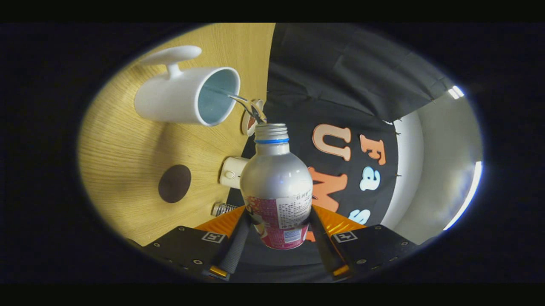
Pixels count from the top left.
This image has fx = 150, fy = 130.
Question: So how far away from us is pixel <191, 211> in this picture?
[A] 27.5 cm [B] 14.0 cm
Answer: [A]

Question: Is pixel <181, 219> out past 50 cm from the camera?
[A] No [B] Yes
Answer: [A]

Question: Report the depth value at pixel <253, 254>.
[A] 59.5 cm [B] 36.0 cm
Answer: [A]

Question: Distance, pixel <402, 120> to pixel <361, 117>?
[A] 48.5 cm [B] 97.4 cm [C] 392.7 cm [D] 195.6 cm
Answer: [B]

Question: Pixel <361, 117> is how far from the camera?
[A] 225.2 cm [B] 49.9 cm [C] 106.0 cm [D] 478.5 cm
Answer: [C]

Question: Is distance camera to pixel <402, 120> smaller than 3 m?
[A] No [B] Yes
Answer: [B]

